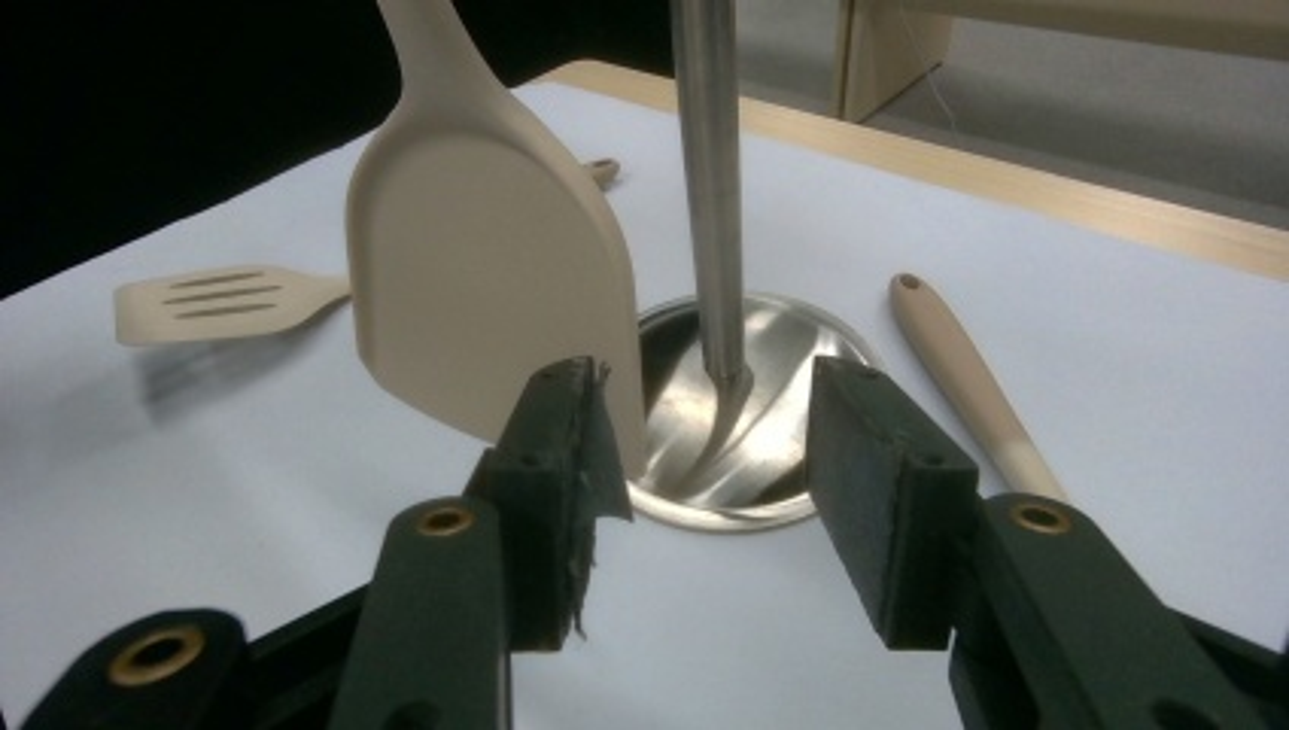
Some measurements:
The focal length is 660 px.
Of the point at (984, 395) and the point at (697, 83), the point at (697, 83) is higher.
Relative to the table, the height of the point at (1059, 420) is 0.0 inches.
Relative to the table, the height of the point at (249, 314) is 1.0 inches.
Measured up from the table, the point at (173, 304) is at 1.4 inches.
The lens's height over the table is 9.3 inches.
